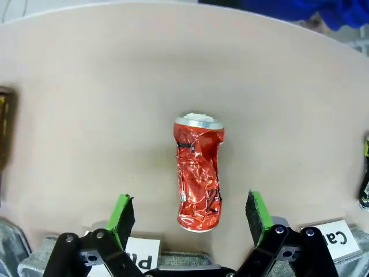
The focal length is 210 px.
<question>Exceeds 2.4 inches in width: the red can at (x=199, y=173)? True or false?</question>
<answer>false</answer>
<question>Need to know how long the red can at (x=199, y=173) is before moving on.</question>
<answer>5.1 inches</answer>
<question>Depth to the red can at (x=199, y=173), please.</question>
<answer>8.4 inches</answer>
